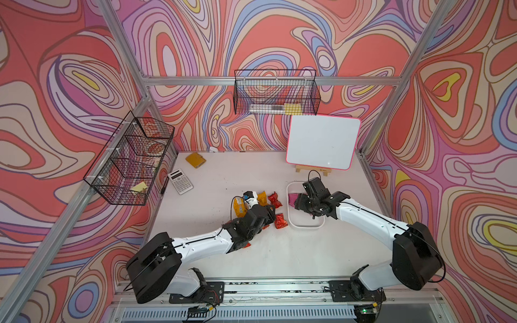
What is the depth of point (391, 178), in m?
1.009
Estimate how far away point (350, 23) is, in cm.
77.1
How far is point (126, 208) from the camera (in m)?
0.832
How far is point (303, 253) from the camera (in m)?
0.841
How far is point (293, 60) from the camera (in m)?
0.876
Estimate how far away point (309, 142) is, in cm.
102.5
